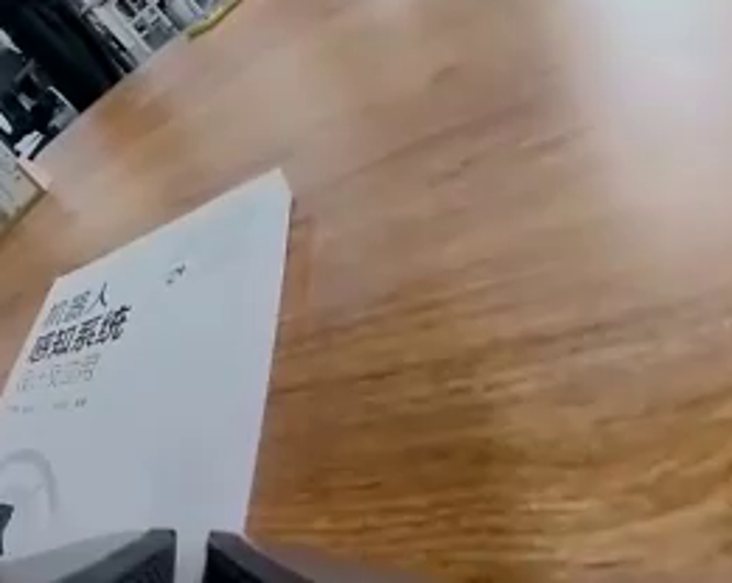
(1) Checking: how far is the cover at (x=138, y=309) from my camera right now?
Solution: 18.9 cm
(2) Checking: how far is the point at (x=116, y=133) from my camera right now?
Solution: 44.9 cm
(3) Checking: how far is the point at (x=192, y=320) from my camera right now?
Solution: 16.9 cm
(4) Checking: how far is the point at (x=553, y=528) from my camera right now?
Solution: 8.9 cm
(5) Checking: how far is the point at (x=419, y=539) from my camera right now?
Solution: 9.6 cm
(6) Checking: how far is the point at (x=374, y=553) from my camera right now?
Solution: 9.6 cm
